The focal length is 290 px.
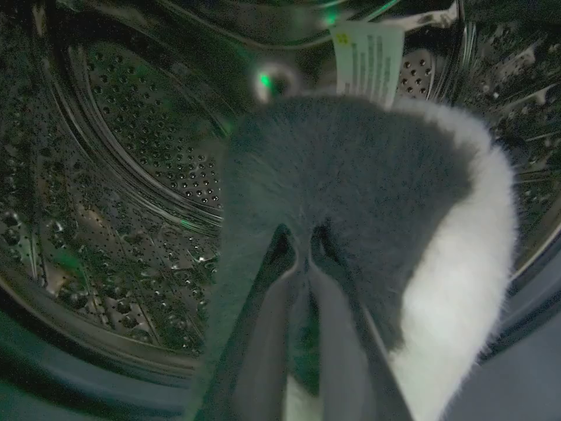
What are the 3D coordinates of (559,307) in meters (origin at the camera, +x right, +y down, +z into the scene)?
(0.155, 0.054, 0.138)

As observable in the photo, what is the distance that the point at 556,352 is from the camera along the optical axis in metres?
0.136

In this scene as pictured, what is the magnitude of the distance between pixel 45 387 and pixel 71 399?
1.5 cm

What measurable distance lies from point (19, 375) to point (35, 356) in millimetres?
12

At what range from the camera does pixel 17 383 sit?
14.6 cm

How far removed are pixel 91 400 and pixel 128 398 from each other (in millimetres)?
20

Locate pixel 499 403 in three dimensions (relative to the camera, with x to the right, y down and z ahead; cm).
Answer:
(12.9, 11.5, 14.9)

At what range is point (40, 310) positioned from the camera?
0.171 m

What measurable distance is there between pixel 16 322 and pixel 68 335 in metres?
0.031

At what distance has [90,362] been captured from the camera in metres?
0.181

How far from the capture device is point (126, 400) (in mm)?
180

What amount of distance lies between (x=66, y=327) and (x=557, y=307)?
0.942 ft

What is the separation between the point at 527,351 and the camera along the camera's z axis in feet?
0.486

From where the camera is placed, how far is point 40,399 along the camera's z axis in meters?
0.150

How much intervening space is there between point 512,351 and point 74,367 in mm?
261

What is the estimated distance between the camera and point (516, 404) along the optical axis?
0.143 metres

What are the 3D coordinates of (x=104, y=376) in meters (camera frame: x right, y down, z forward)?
(-0.108, 0.102, 0.181)

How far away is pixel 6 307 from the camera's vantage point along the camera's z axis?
0.507ft
